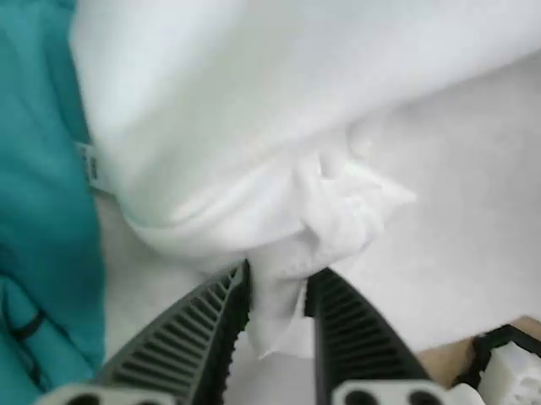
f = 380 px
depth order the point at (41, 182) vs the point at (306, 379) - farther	point at (306, 379)
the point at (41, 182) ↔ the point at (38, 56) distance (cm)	3.5
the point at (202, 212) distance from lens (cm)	13.1
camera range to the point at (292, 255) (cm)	15.4
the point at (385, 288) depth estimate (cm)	15.2
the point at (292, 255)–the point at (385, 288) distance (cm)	3.9
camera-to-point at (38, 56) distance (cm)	9.8
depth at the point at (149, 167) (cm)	12.9
